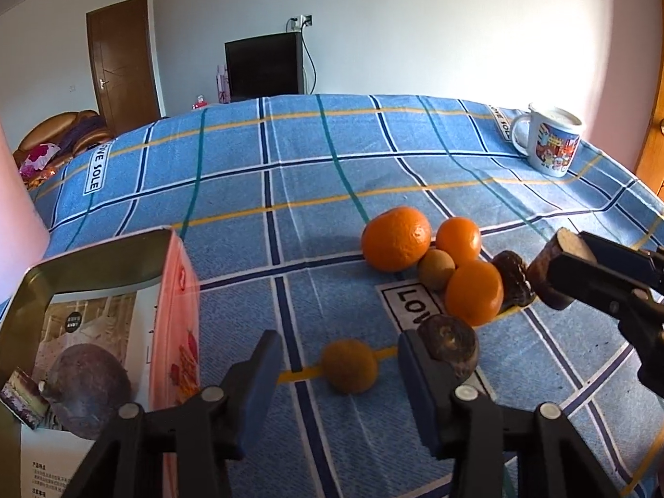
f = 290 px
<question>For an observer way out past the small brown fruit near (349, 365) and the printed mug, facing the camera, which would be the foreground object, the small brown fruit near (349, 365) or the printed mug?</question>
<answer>the printed mug</answer>
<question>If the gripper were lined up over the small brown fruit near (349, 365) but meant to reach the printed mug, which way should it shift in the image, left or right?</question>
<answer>right</answer>
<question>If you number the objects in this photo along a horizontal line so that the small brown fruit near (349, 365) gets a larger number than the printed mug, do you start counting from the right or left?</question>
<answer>right</answer>
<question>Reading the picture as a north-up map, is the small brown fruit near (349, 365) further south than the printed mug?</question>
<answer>yes</answer>
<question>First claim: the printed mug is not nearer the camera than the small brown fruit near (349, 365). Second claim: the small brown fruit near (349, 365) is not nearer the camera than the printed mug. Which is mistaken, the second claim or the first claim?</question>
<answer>the second claim</answer>
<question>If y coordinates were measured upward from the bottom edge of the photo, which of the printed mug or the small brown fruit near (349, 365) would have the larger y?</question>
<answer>the printed mug</answer>
